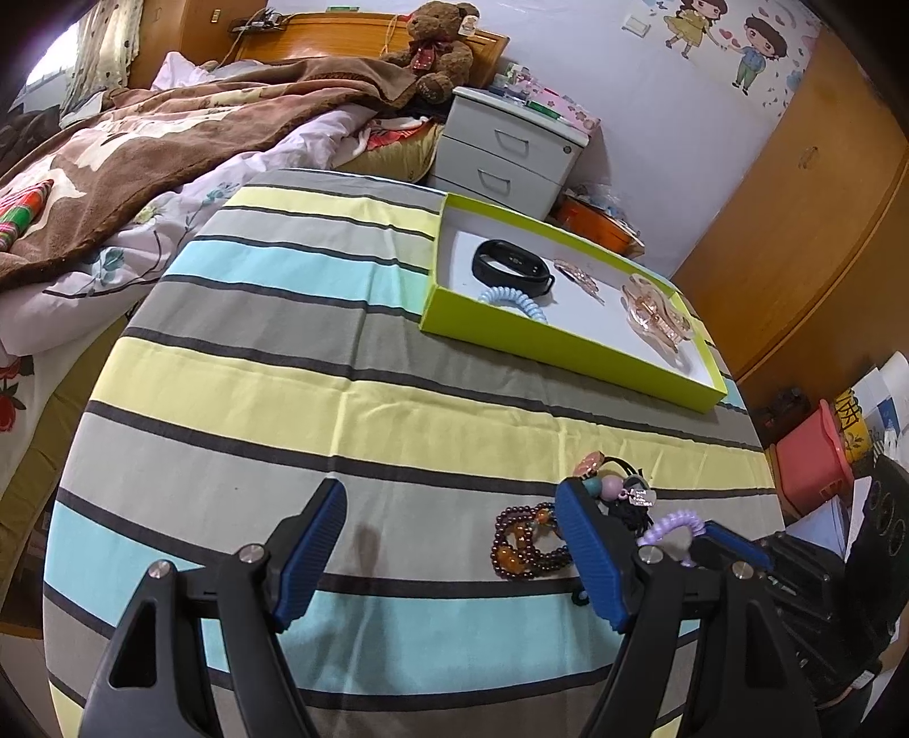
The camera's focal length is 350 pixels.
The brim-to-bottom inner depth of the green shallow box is 0.03 m.
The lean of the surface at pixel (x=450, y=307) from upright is 2°.
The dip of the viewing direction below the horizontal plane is 48°.
